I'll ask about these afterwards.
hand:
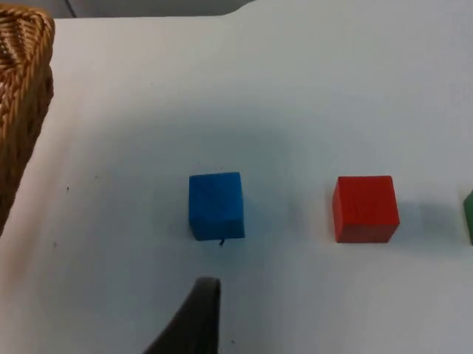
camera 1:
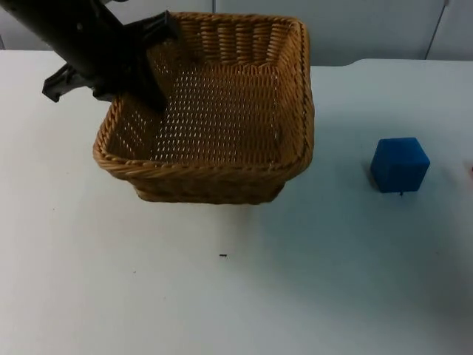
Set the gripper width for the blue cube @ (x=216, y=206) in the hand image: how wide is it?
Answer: 49 millimeters
